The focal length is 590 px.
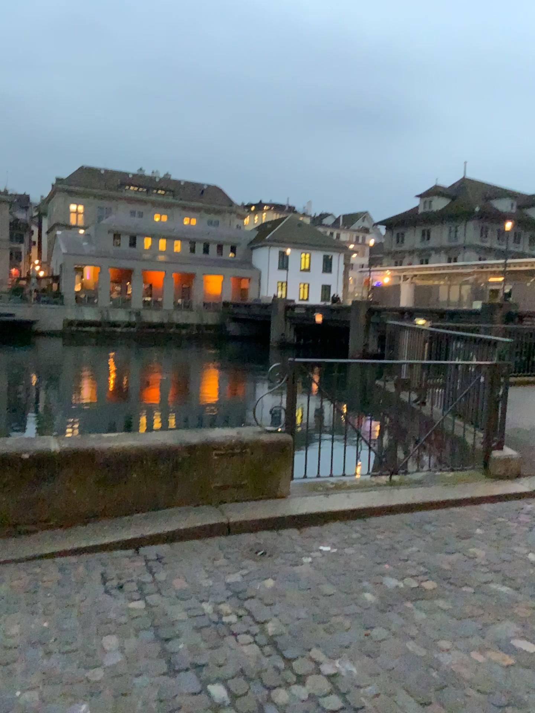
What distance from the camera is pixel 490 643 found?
2555mm

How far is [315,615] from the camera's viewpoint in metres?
2.76

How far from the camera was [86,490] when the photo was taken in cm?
391

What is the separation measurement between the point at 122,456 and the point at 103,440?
19 centimetres

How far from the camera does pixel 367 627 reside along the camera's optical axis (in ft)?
8.76

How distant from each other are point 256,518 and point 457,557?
1.34 m

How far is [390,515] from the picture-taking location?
4.29 meters

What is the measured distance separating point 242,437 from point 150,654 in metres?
2.01

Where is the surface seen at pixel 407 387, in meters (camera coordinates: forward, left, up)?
(4.98, -1.18, -0.32)

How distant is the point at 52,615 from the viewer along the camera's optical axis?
8.88 ft

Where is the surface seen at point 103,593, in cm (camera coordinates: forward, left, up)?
(295, 82, -122)

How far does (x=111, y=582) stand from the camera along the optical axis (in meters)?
3.07

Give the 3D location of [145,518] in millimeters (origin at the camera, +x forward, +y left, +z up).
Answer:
(3924, 808, -1127)

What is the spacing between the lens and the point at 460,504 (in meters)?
4.61

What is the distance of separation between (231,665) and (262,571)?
932 mm

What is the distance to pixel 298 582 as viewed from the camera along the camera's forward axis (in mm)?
3133

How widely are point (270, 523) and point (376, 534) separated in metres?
0.72
